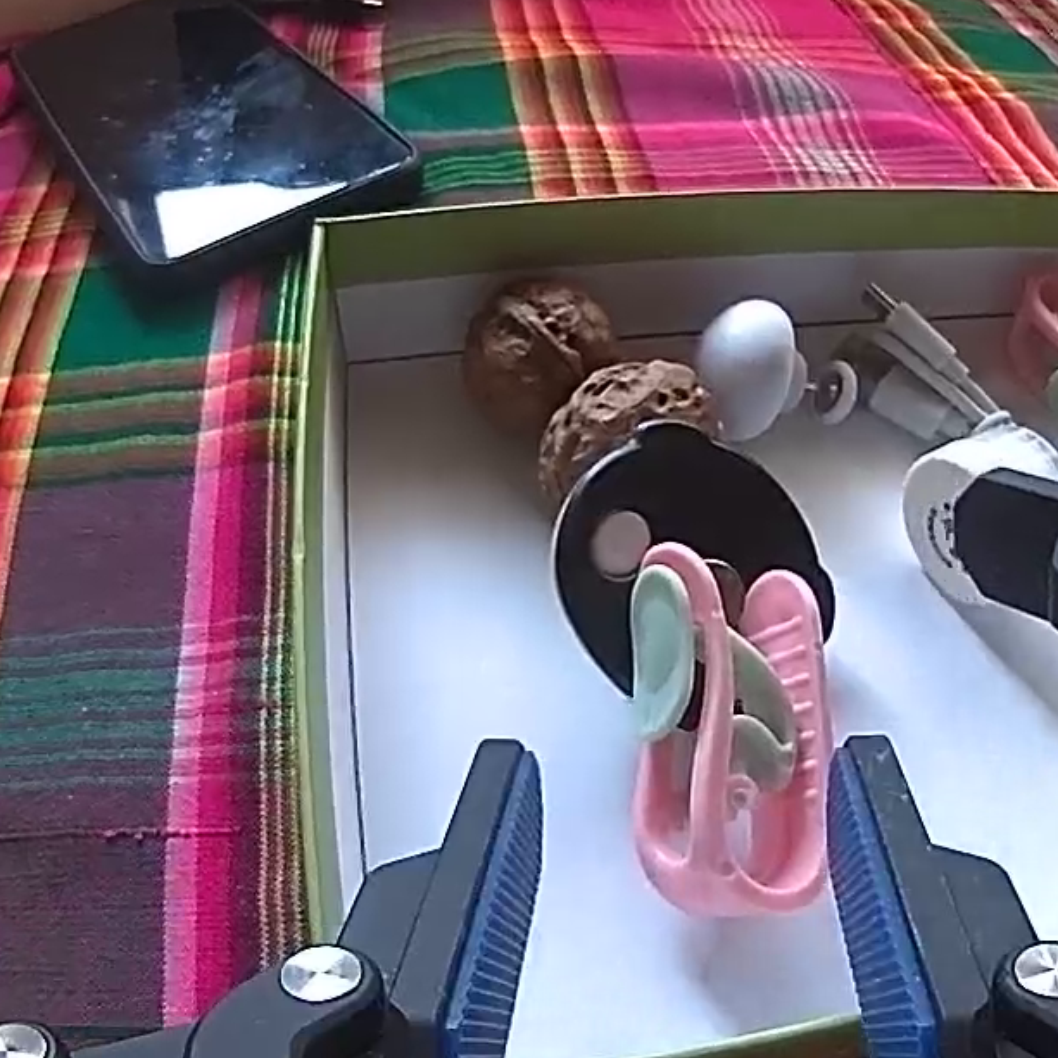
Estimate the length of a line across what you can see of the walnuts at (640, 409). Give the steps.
Physical size ≈ 2.8 cm
Endpoints: (537, 456), (701, 382)
Apparent size = sqrt((701 - 537)^2 + (456 - 382)^2) = 180 px
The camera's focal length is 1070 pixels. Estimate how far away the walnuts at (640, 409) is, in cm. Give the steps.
Depth = focal length * physical size / apparent size = 1070 * 2.8 / 180 = 16.6 cm
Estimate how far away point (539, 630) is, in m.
0.167
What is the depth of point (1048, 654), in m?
0.174
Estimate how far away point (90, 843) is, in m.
0.136
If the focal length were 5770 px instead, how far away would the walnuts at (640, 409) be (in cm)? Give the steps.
Depth = focal length * physical size / apparent size = 5770 * 2.8 / 180 = 89.8 cm
